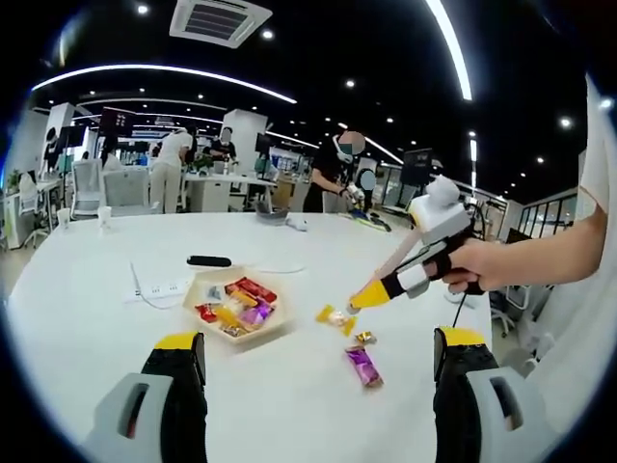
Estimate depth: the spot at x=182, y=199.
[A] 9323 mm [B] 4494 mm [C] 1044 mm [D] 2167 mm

[D]

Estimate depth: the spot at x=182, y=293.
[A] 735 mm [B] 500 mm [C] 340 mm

[C]

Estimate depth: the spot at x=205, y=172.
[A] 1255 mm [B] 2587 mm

[B]

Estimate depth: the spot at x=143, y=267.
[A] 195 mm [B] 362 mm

[B]

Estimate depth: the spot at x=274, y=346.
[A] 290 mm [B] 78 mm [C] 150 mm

[A]

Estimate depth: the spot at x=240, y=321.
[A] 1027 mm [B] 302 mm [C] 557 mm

[B]

